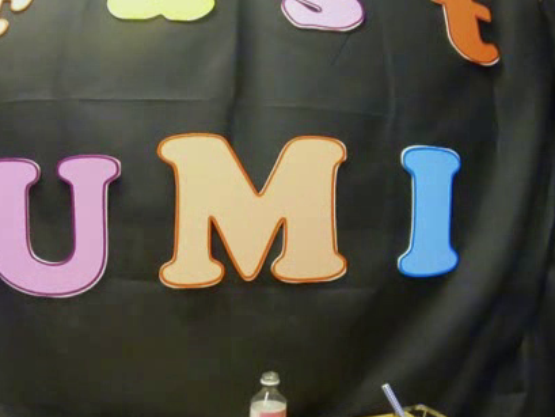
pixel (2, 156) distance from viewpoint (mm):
711
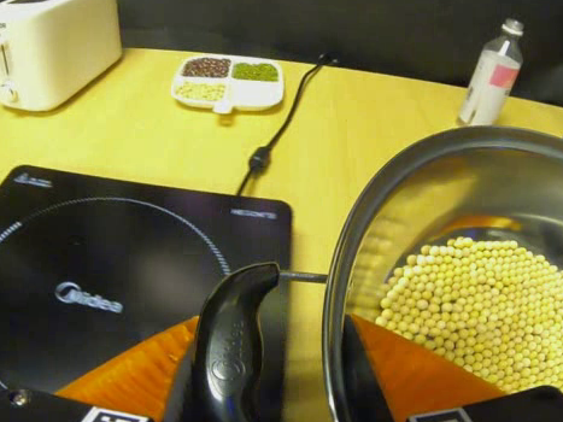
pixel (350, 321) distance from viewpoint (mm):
129
